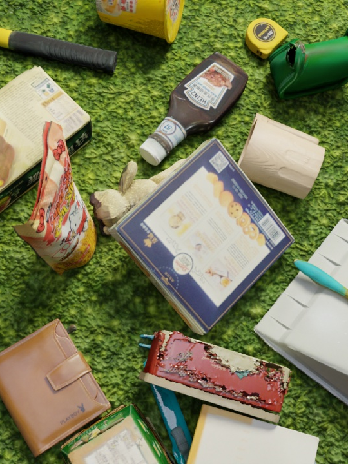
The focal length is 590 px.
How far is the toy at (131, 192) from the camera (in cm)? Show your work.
Edge pixels: (105, 234), (184, 158)
Real size ≈ 14.9 cm
Apparent size = √((184 - 105)² + (234 - 158)²) = 110 px
Distance from the camera = focal length · real size / apparent size = 590 · 14.9 / 110 = 79.9 cm
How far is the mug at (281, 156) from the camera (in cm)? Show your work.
Edge pixels: (245, 142), (318, 173)
Real size ≈ 11.3 cm
Apparent size = √((318 - 245)² + (173 - 142)²) = 79 px
Distance from the camera = focal length · real size / apparent size = 590 · 11.3 / 79 = 84.4 cm
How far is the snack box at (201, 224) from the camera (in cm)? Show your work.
Edge pixels: (154, 285), (258, 190)
Real size ≈ 18.2 cm
Apparent size = √((258 - 154)² + (285 - 190)²) = 141 px
Distance from the camera = focal length · real size / apparent size = 590 · 18.2 / 141 = 76.2 cm
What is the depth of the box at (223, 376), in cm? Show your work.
Edge pixels: (149, 353), (284, 397)
Real size ≈ 17.2 cm
Apparent size = √((284 - 149)² + (397 - 353)²) = 142 px
Distance from the camera = focal length · real size / apparent size = 590 · 17.2 / 142 = 71.5 cm
